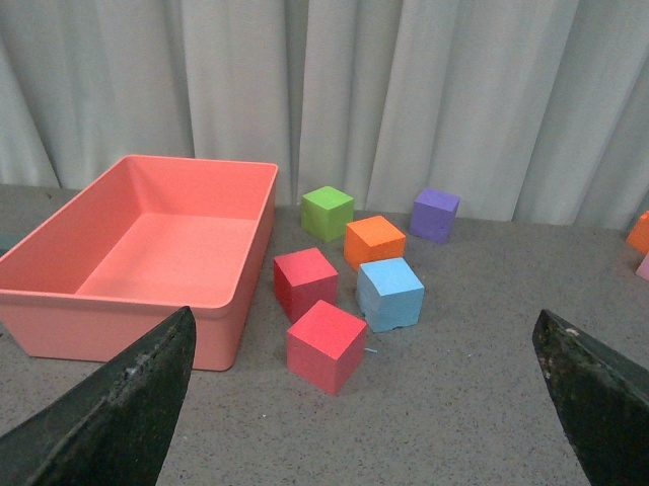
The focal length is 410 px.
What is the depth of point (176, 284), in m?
0.53
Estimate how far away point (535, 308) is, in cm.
53.5
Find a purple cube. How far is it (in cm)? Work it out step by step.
Position in the image: (436, 207)
Endpoints: (426, 238), (440, 191)
Size in the image = √((440 − 426)² + (238 − 191)²) = 49 px
Real size ≈ 7.9 cm
Depth = focal length × real size / size in the image = 410 × 7.9 / 49 = 66.1 cm
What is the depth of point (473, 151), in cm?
65.6
